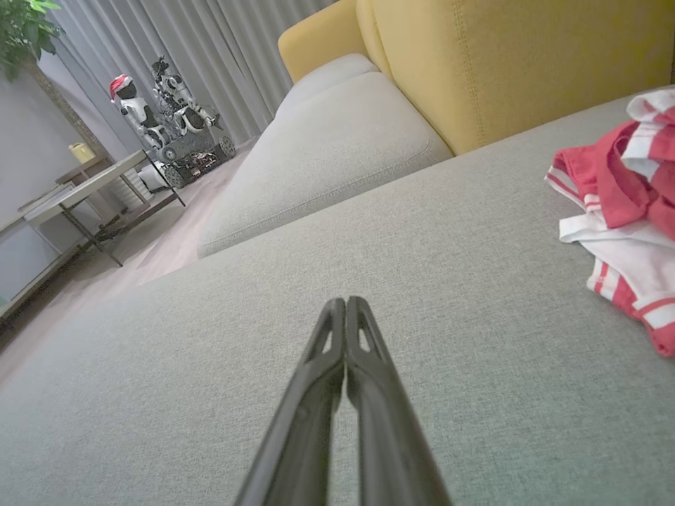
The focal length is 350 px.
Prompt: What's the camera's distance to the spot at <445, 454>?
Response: Roughly 16.9 centimetres from the viewpoint.

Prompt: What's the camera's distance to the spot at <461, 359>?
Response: Roughly 20.3 centimetres from the viewpoint.

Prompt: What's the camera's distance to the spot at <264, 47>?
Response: Roughly 338.2 centimetres from the viewpoint.

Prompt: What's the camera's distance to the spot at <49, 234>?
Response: Roughly 230.4 centimetres from the viewpoint.

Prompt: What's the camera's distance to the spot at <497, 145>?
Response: Roughly 43.2 centimetres from the viewpoint.

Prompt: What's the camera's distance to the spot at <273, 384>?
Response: Roughly 24.9 centimetres from the viewpoint.

